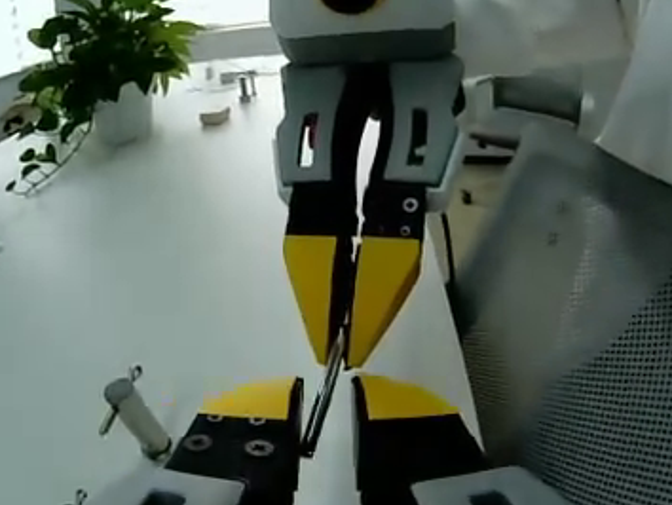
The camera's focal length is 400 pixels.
From the camera's viewpoint, is pixel 128,464 closer in than pixel 162,33? Answer yes or no.

yes

Along the viewing direction, how far away is pixel 268,253?

about 16.4 in

What's the camera depth reading for pixel 67,25?

about 22.3 in

What's the range from the camera to pixel 392,14?

about 5.2 in

whether pixel 154,363 is farther from the viewer than pixel 44,95
Answer yes or no.

no

